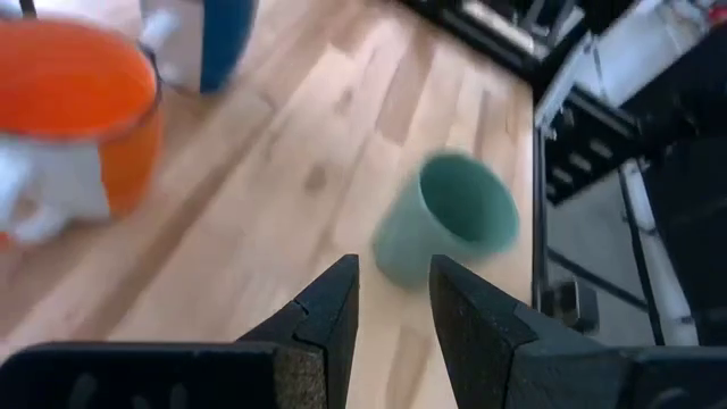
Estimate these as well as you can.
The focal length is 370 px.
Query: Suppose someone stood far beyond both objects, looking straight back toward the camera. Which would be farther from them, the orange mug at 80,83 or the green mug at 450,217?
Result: the orange mug
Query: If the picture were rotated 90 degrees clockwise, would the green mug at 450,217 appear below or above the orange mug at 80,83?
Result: below
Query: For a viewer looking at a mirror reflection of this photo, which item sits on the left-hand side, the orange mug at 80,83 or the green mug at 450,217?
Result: the green mug
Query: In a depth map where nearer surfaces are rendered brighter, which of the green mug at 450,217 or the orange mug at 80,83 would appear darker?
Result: the green mug
